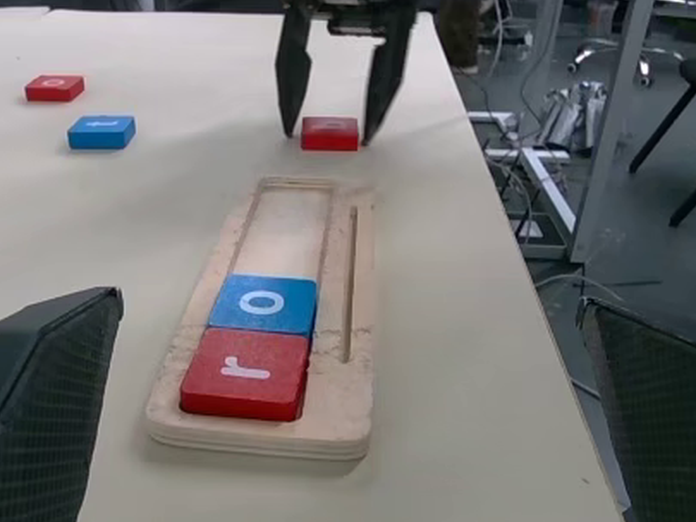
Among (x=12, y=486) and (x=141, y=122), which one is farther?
(x=141, y=122)

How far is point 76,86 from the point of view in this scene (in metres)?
0.459

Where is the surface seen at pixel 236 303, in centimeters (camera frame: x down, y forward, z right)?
(1.4, 21.5, -3.6)

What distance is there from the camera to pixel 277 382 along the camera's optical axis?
0.594 ft

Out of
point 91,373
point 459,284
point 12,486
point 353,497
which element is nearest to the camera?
point 12,486

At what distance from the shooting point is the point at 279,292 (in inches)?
8.73

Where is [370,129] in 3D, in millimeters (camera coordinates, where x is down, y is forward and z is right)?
(-74, 383, 12)

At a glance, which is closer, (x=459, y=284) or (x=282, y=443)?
(x=282, y=443)

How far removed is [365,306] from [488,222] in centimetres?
11.1

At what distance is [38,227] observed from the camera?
0.933ft

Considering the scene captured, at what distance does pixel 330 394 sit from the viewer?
190 mm

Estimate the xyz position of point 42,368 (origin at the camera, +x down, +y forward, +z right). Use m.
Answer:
(0.012, 0.070, -0.033)

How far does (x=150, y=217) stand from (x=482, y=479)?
19.0cm

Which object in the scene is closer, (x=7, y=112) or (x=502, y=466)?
(x=502, y=466)

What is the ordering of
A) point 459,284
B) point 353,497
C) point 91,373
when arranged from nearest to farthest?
point 91,373
point 353,497
point 459,284

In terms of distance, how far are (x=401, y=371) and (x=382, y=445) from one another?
1.29 inches

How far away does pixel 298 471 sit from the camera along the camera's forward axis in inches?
6.91

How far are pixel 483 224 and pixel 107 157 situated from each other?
20.4 cm

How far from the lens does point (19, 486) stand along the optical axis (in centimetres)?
6.4

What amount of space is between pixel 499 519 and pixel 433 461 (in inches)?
0.92

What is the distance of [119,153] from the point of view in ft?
1.204

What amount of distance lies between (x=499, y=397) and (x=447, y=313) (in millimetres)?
44

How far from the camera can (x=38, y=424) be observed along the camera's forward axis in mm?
68
